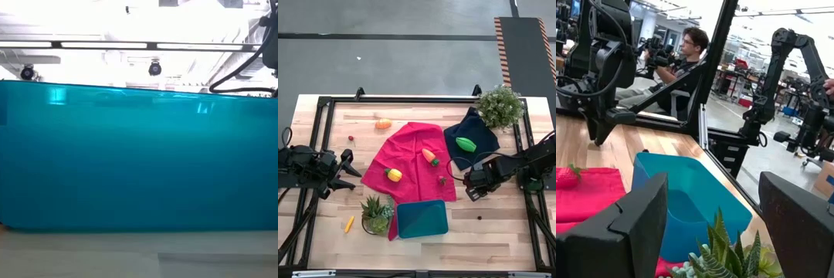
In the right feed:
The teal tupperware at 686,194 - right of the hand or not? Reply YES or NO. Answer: NO
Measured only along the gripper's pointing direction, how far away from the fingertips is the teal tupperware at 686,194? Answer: 32.4 cm forward.
